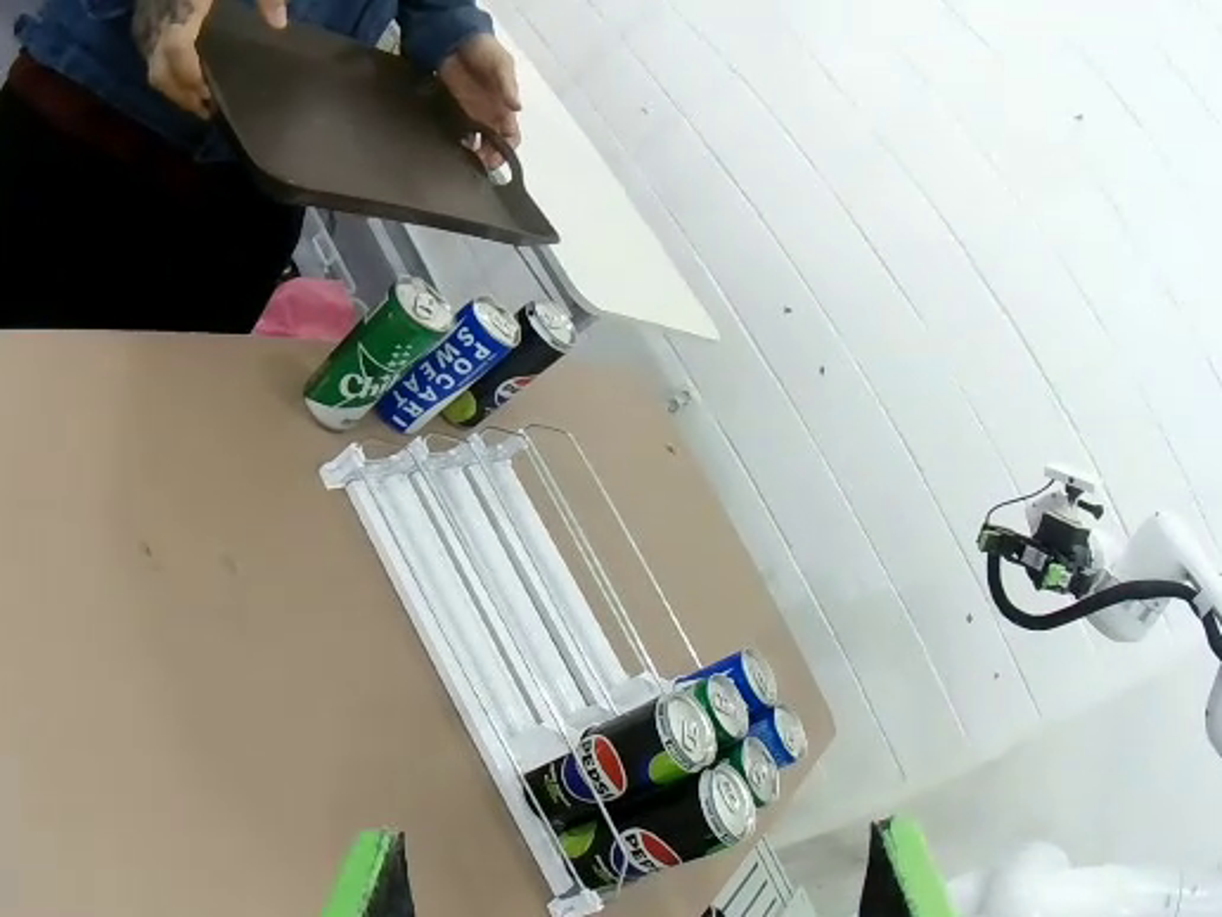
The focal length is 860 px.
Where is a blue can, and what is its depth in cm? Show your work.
Location: (481, 335)
Edges: (390, 426), (506, 310)
Size in pixels = √((506 - 390)² + (426 - 310)²) = 164 px
Real size ≈ 13.8 cm
Depth = focal length × real size / size in pixels = 860 × 13.8 / 164 = 72.4 cm
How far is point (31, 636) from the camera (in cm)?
40.8
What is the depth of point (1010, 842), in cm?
173.6
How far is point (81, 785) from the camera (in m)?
0.394
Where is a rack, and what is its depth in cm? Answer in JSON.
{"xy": [529, 636], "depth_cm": 70.3}
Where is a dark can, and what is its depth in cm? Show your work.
Location: (545, 323)
Edges: (452, 423), (564, 310)
Size in pixels = √((564 - 452)² + (423 - 310)²) = 159 px
Real size ≈ 14.3 cm
Depth = focal length × real size / size in pixels = 860 × 14.3 / 159 = 77.3 cm
